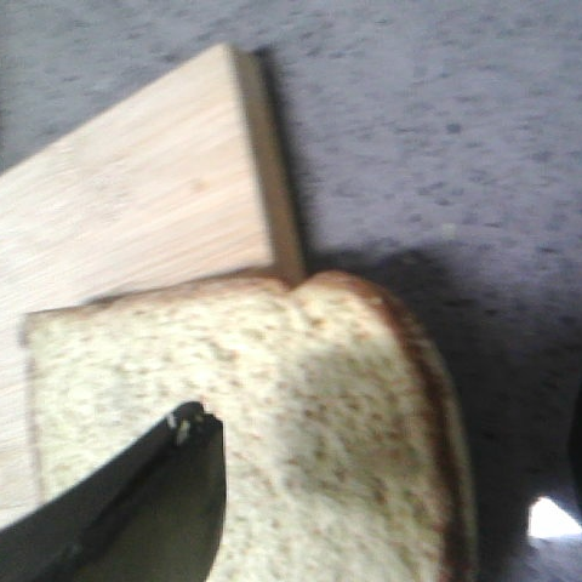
how far do the fingers have to go forward to get to the bread
I need it in cm. Answer in JSON.
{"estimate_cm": 3}
does the gripper's pointing line pass within 4 cm of the wooden cutting board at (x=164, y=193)
Answer in JSON.
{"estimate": false}
If the hand keeps moving straight where it points, how far until the fingertips are level with the wooden cutting board? I need it in cm. Answer in JSON.
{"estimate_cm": 10}
Is the gripper currently to the right of the bread, so that it must move left? Answer in JSON.
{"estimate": true}
